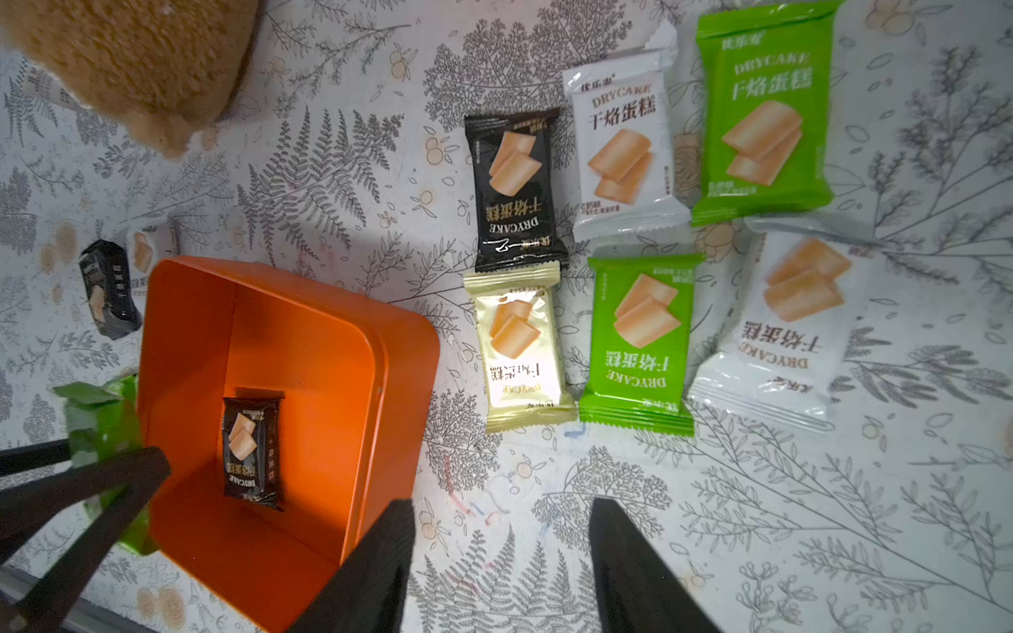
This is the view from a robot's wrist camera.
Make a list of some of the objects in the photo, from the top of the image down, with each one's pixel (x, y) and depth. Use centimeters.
1. brown plush toy: [165, 70]; 21.5 cm
2. white snack packet: [624, 153]; 17.0 cm
3. black snack packet: [511, 154]; 18.9 cm
4. white snack packet: [145, 246]; 29.7 cm
5. black snack packet: [103, 265]; 31.8 cm
6. yellow snack packet: [514, 315]; 18.9 cm
7. white snack packet: [777, 356]; 15.4 cm
8. orange plastic box: [355, 373]; 24.6 cm
9. black snack packet: [249, 427]; 26.1 cm

